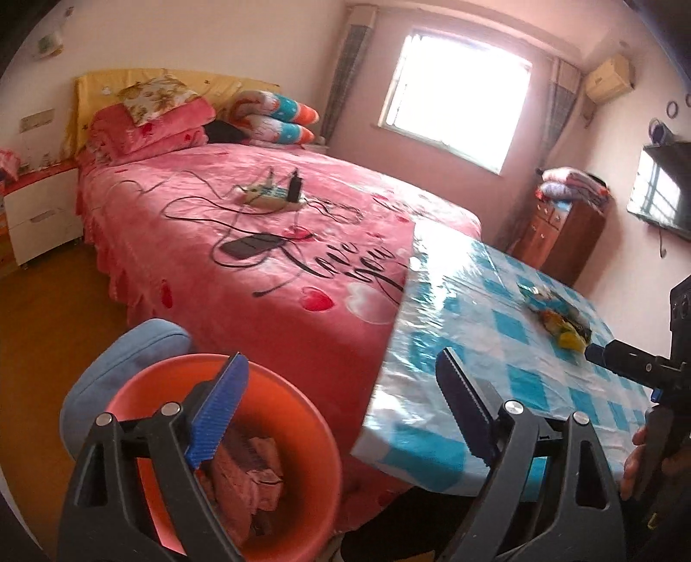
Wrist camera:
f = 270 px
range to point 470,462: 13 cm
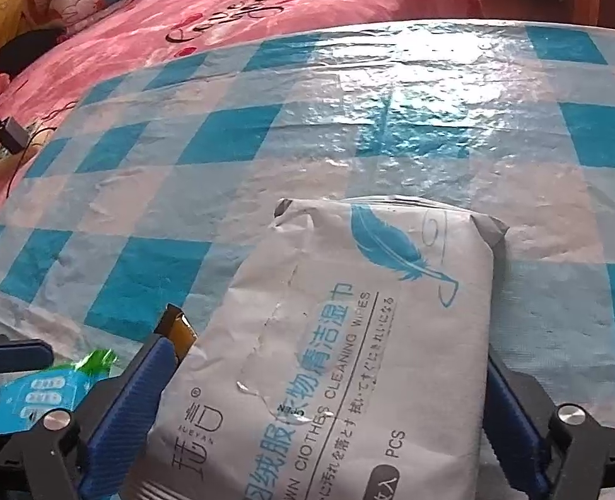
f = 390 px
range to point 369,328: 10 cm
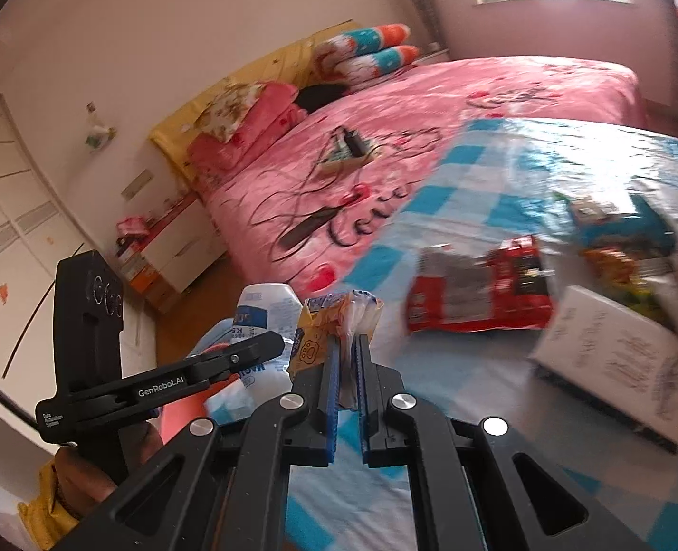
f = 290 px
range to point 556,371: 11 cm
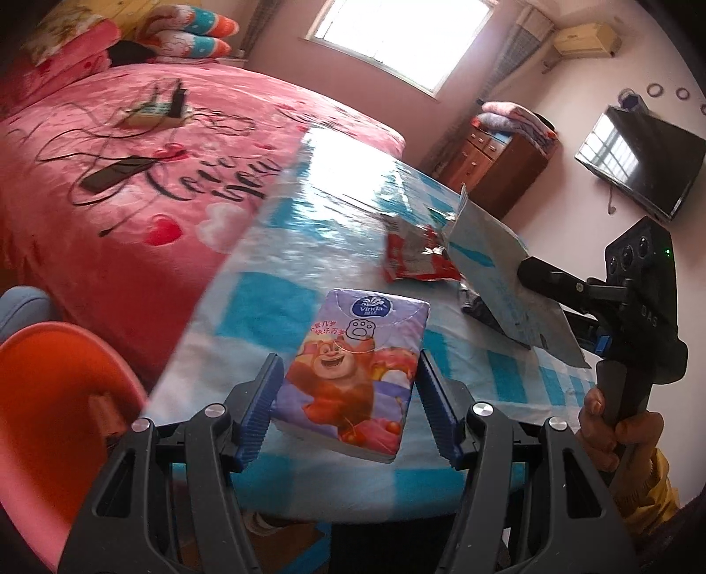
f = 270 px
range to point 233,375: 12 cm
